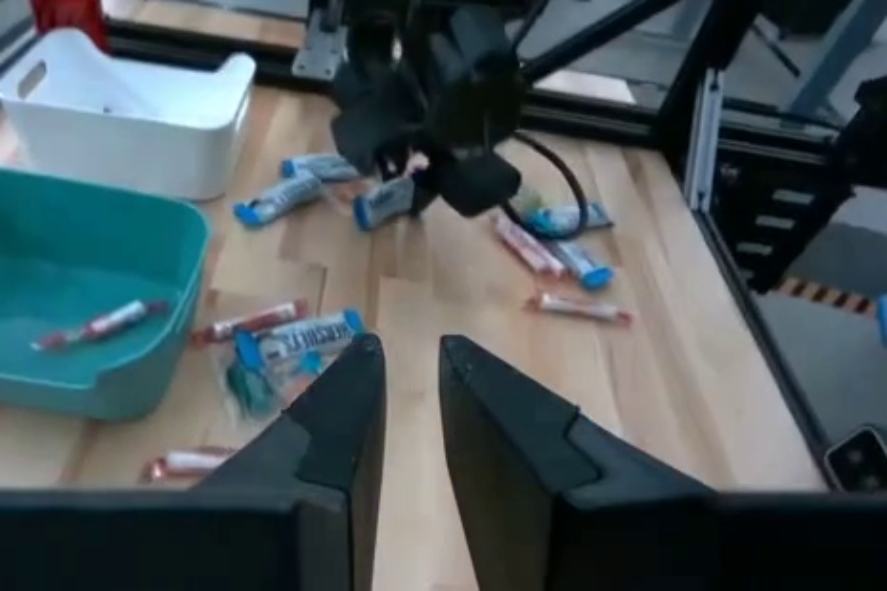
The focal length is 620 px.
Fingertips: closer than 68 cm to the teal tray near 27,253?
(A) Yes
(B) No
A
Relative to my gripper, is the slim red-and-white candy stick near 545,303 on the left or the right?
(A) left
(B) right
B
how far do I still have to push forward to be even with the slim red-and-white candy stick near 545,303
(A) 116 cm
(B) 36 cm
(C) 65 cm
B
